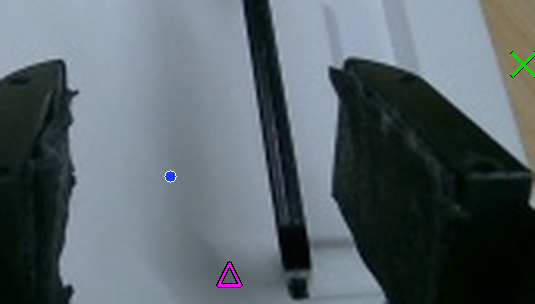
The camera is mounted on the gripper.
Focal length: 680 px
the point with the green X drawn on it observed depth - 29.6 centimetres
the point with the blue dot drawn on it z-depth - 19.1 centimetres
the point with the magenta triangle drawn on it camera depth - 18.9 centimetres
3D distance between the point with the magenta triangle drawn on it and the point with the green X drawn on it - 17.0 centimetres
